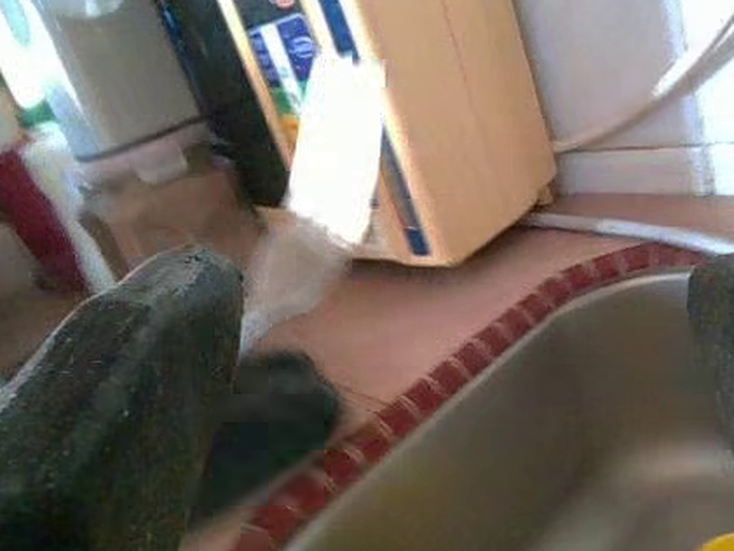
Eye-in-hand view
Out of the spot at pixel (384, 496) and the spot at pixel (727, 365), the one further from the camera is the spot at pixel (384, 496).
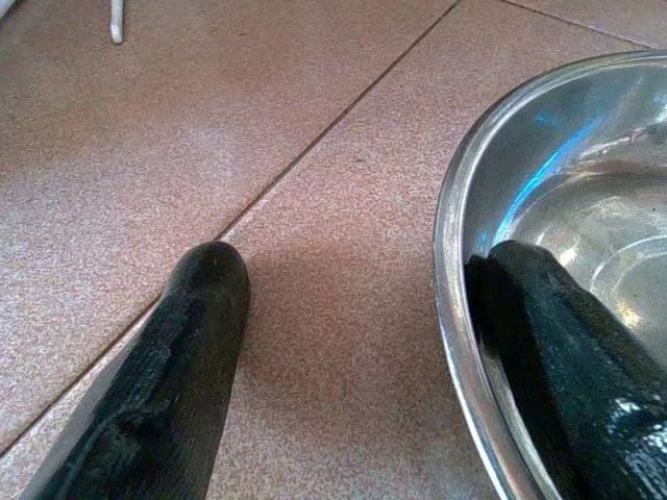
Out of the spot at pixel (10, 465) and the spot at pixel (588, 60), the one further from the camera is the spot at pixel (588, 60).
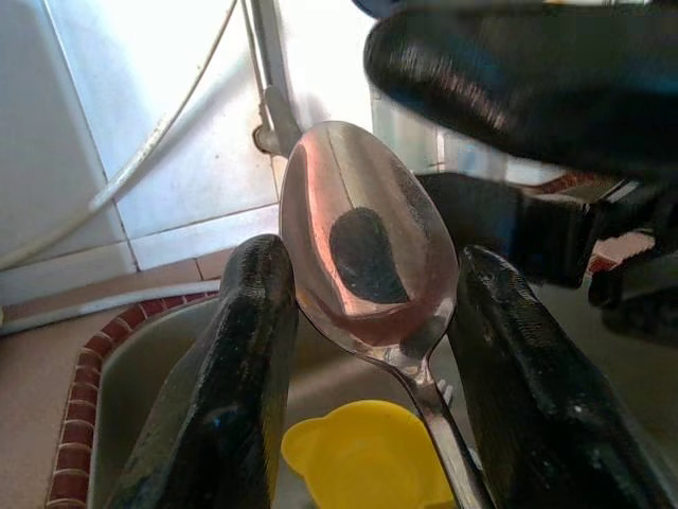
Out of the spot at pixel (338, 435) and the spot at pixel (560, 225), the one further from the camera is the spot at pixel (338, 435).
